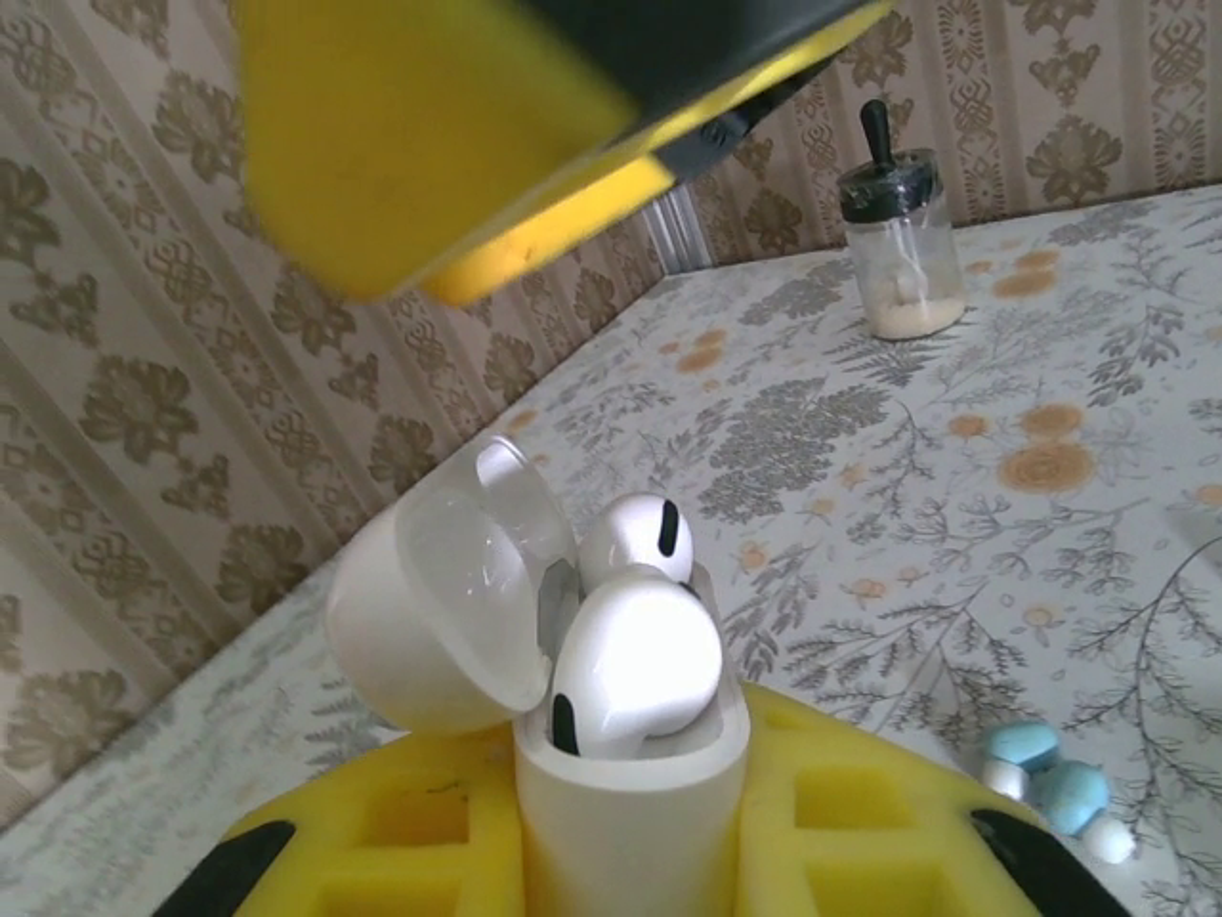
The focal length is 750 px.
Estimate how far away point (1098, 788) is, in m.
0.210
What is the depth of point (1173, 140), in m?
0.567
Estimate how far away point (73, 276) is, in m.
0.447
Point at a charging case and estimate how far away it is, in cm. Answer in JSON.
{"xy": [455, 593], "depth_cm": 6.2}
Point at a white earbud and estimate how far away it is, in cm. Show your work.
Pixel: (638, 667)
Opposite edges: (594, 757), (678, 588)
Apparent size = sqrt((678 - 594)**2 + (757 - 588)**2) = 189 px
Actual size ~ 1.6 cm
Distance from the camera = focal length * actual size / apparent size = 750 * 1.6 / 189 = 6.3 cm
